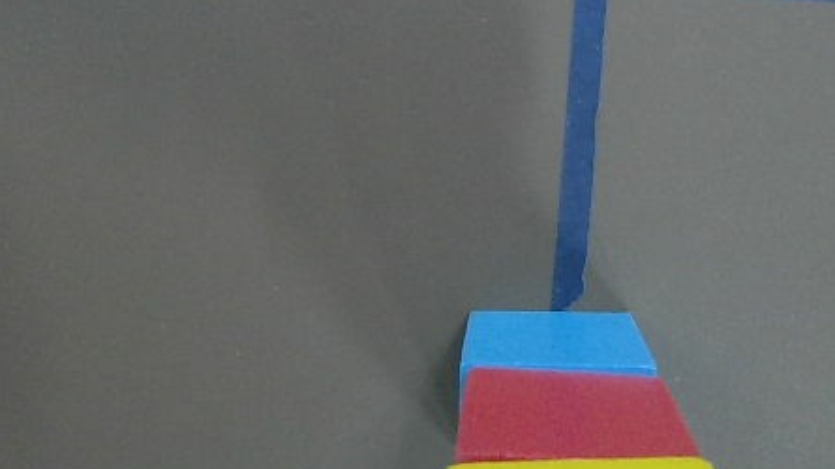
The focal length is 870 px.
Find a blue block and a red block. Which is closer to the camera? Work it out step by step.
Blue block: at (590, 338), depth: about 24.1 cm
Red block: at (524, 417), depth: about 18.3 cm
Comparison: 18.3 < 24.1
Answer: red block
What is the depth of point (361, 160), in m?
0.265
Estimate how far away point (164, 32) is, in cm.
26.2
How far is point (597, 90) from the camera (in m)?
0.264
